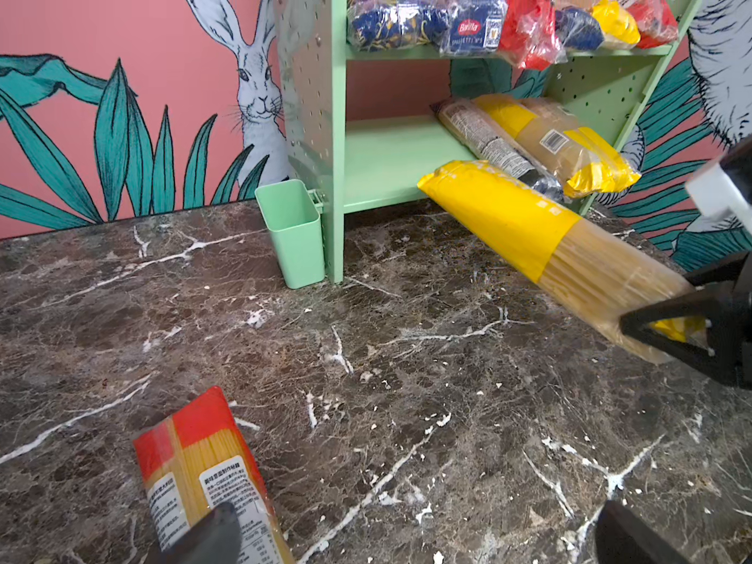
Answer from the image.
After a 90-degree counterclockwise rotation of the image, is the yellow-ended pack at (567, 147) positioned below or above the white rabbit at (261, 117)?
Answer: above
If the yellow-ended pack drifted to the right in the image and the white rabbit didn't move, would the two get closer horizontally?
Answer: no
